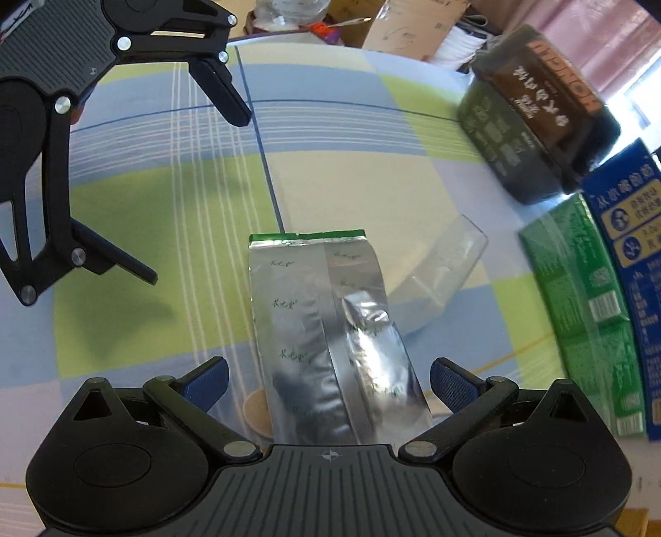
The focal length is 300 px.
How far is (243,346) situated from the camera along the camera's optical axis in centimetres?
17.8

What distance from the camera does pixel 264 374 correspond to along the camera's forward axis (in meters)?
0.145

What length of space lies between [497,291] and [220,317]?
0.234 m

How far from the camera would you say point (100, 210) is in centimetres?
17.2

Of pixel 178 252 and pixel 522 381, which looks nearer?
pixel 178 252

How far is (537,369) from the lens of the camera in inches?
9.55

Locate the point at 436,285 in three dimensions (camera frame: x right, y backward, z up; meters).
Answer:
(0.060, -0.167, 0.001)

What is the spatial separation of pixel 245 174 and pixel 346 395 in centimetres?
17.4

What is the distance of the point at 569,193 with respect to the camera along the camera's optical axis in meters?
0.248

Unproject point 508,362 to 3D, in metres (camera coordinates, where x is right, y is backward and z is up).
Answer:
(0.157, -0.234, -0.066)

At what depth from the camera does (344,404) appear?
12.9 cm

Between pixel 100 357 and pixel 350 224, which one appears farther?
pixel 350 224

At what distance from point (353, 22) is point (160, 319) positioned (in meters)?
1.049

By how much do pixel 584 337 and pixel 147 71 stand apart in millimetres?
525

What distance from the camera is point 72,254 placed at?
9.3 centimetres

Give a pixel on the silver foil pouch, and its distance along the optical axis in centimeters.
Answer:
[326,330], 14.3 centimeters

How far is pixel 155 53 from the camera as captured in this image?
0.099 metres

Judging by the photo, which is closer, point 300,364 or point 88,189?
point 300,364
